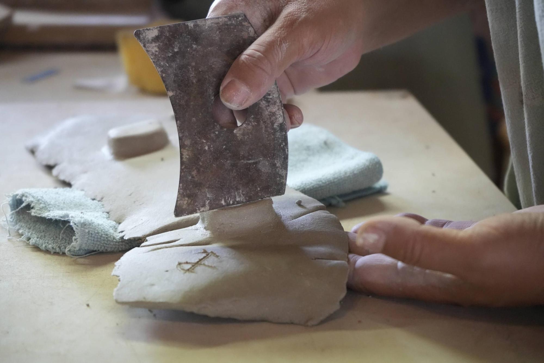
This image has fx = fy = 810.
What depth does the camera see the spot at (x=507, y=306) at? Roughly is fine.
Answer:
442 millimeters
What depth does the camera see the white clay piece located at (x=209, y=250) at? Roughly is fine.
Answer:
461 millimeters
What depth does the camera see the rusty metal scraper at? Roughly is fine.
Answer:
469 millimeters
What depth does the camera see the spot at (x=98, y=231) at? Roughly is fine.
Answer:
490 millimeters
